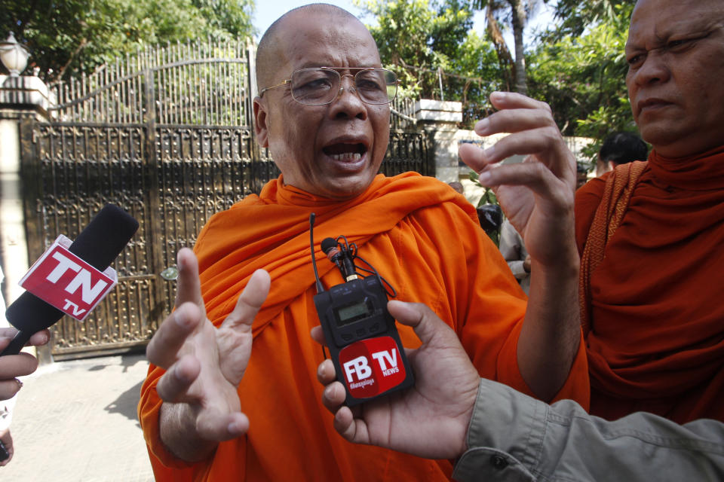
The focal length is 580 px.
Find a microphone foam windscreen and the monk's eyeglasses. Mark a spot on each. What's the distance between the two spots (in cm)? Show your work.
Microphone foam windscreen: pixel (87, 249), depth: about 50.5 cm
Monk's eyeglasses: pixel (332, 88), depth: about 58.6 cm
Difference in the image plane: about 26.6 cm
Depth difference = 58.6 - 50.5 = 8.1 cm
Total distance = sqrt(difference in the image plane^2 + depth difference^2) = sqrt(26.6^2 + 8.1^2) = 27.8 cm
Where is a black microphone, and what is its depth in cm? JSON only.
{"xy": [339, 257], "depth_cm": 48.4}
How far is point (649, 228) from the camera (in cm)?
54.1
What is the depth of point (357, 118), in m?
0.594
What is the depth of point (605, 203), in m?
0.584
